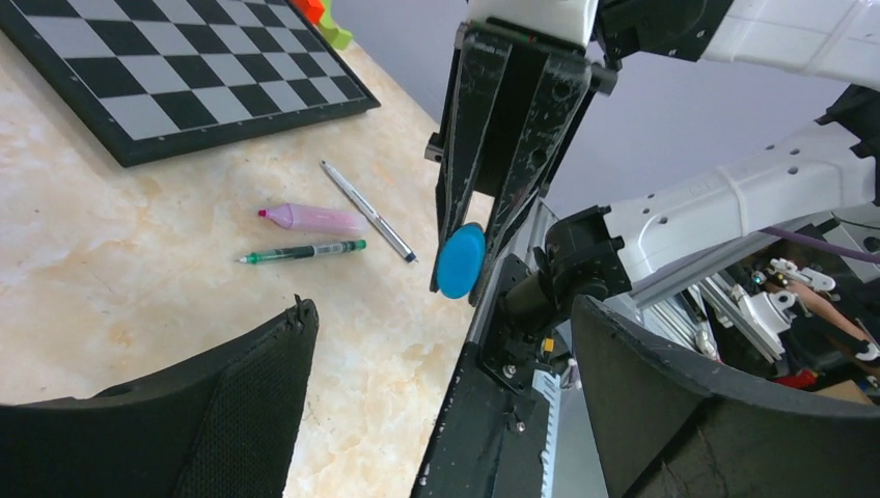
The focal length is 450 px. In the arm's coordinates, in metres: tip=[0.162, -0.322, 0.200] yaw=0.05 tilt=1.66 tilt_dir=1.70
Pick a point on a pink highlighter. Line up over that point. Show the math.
Pink highlighter: pixel (295, 217)
Where the gripper would land: (239, 475)
Error right in the image ≈ -0.027 m (measured in the arm's xy plane; from this camera angle, the point appears right of the landing spot)
Error up in the image ≈ 0.190 m
Image right, in the arm's axes = (cos(yaw), sin(yaw)) = (cos(0.05), sin(0.05)) = (0.999, 0.050)
Image up, in the arm's axes = (-sin(yaw), cos(yaw)) = (-0.050, 0.999)
Move = error right × image right + error up × image up = -0.027 × (0.999, 0.050) + 0.190 × (-0.050, 0.999) = (-0.036, 0.188) m
New position = tip + move = (0.162, -0.322) + (-0.036, 0.188) = (0.126, -0.134) m
Length of the move = √((-0.036)² + 0.188²) = 0.191 m
Lined up to begin with (within 0.02 m)? 0.191 ≥ 0.02, so no
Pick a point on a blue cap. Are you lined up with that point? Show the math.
Blue cap: pixel (460, 261)
Where the gripper would land: (239, 475)
Error right in the image ≈ 0.018 m
Error up in the image ≈ 0.044 m
Image right, in the arm's axes = (cos(yaw), sin(yaw)) = (cos(0.05), sin(0.05)) = (0.999, 0.050)
Image up, in the arm's axes = (-sin(yaw), cos(yaw)) = (-0.050, 0.999)
Move = error right × image right + error up × image up = 0.018 × (0.999, 0.050) + 0.044 × (-0.050, 0.999) = (0.016, 0.045) m
New position = tip + move = (0.162, -0.322) + (0.016, 0.045) = (0.178, -0.277) m
Length of the move = √(0.016² + 0.045²) = 0.048 m
Lined up (within 0.02 m)? 0.048 ≥ 0.02, so no
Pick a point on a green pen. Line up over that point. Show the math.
Green pen: pixel (306, 251)
Where the gripper would land: (239, 475)
Error right in the image ≈ -0.007 m (measured in the arm's xy plane; from this camera angle, the point appears right of the landing spot)
Error up in the image ≈ 0.168 m
Image right, in the arm's axes = (cos(yaw), sin(yaw)) = (cos(0.05), sin(0.05)) = (0.999, 0.050)
Image up, in the arm's axes = (-sin(yaw), cos(yaw)) = (-0.050, 0.999)
Move = error right × image right + error up × image up = -0.007 × (0.999, 0.050) + 0.168 × (-0.050, 0.999) = (-0.015, 0.167) m
New position = tip + move = (0.162, -0.322) + (-0.015, 0.167) = (0.147, -0.155) m
Length of the move = √((-0.015)² + 0.167²) = 0.168 m
Lined up to begin with (within 0.02 m)? 0.168 ≥ 0.02, so no
